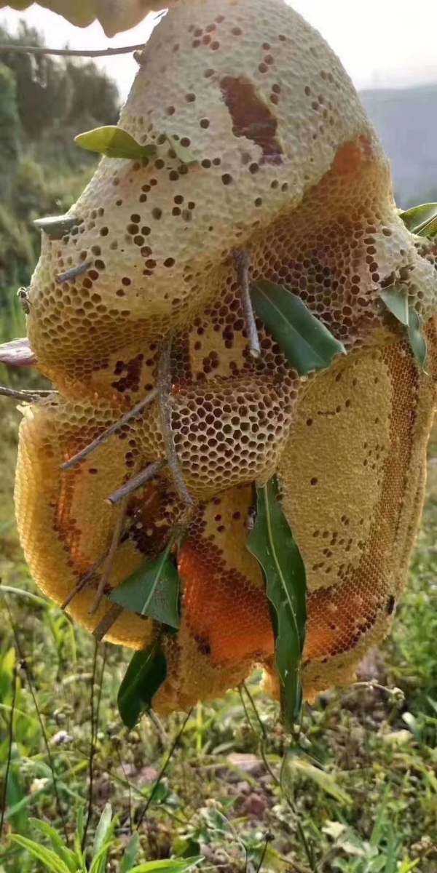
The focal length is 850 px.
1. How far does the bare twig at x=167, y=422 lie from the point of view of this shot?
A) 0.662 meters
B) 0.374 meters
B
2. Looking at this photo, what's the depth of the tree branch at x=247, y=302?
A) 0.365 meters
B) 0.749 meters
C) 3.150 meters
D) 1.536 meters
A
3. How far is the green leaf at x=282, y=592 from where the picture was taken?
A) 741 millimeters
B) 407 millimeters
B
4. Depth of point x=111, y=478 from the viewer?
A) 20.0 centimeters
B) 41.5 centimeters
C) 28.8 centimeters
B
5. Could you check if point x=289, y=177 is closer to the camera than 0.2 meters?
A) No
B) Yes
A
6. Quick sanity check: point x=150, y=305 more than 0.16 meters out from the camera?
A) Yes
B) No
A
